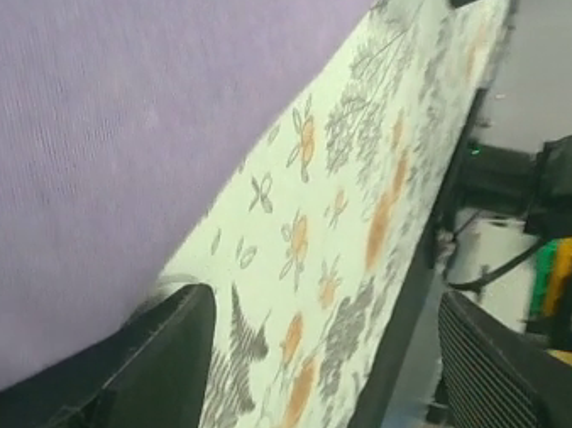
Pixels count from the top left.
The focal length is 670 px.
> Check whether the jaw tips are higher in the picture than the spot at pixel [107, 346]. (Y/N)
Y
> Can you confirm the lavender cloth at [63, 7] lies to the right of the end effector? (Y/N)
N
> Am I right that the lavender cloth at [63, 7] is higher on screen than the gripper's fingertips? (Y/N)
Y
